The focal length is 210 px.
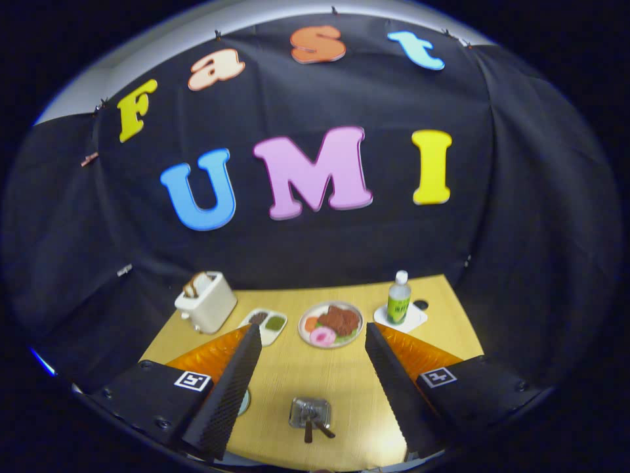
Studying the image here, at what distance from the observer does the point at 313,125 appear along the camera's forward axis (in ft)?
1.977

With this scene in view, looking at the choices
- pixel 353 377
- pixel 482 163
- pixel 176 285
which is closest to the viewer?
pixel 353 377

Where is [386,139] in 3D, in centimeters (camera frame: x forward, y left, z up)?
(60.9, -23.1, 36.4)

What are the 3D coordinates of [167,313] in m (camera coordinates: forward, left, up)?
(0.992, 0.887, -0.515)

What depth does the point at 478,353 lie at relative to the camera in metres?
0.373

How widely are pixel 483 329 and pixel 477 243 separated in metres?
0.476

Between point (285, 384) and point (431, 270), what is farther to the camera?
point (431, 270)

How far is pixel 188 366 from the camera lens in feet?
0.250

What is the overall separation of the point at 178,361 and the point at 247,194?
2.355ft

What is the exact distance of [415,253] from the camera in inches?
32.05

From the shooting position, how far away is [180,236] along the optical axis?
0.835 meters

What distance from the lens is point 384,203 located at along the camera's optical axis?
719 mm

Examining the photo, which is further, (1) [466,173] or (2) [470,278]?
(2) [470,278]

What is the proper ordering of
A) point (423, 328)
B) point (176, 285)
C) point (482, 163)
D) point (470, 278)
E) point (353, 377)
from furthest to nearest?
point (176, 285), point (470, 278), point (482, 163), point (423, 328), point (353, 377)

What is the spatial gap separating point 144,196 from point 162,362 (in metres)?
0.807

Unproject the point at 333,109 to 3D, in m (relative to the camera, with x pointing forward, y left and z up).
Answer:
(0.572, -0.059, 0.465)

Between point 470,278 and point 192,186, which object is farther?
point 470,278

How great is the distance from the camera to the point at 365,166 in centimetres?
66.0

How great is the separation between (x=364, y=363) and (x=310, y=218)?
567 millimetres

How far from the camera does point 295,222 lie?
0.775m

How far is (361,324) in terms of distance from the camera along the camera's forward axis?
58.5cm

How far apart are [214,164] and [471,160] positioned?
94.8cm

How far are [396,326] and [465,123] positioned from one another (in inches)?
33.42
